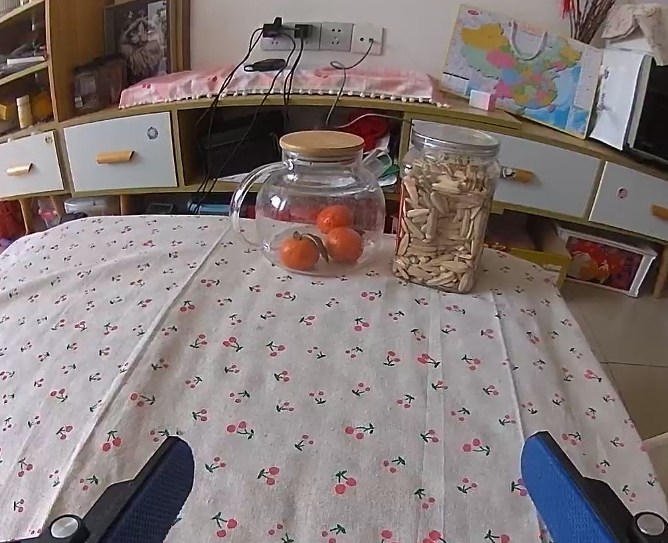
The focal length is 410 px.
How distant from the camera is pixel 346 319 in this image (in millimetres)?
358

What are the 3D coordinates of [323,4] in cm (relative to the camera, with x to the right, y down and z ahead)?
(-4.2, -75.7, 97.9)

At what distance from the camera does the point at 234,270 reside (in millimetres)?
418

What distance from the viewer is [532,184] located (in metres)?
0.886

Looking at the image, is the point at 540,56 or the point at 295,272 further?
the point at 540,56

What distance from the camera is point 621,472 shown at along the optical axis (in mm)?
219

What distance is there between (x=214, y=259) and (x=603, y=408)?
1.340 feet

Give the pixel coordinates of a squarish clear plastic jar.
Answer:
[446, 212]

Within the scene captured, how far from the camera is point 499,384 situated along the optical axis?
292 mm

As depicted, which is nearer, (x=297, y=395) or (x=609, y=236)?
(x=297, y=395)

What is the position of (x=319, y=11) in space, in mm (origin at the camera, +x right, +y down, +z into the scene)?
(-52, -741, 991)

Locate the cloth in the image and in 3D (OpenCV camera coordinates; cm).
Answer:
[300,419], at (-2.4, 10.0, 26.4)

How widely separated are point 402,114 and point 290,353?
72.1 cm

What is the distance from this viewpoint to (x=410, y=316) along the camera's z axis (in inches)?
14.33

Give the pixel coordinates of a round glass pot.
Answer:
(323, 206)

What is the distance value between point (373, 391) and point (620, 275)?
1.076 m

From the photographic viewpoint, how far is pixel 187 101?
0.892 meters

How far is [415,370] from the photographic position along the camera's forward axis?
0.307 metres

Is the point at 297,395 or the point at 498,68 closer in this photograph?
the point at 297,395

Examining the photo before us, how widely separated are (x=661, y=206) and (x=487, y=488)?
1042 mm
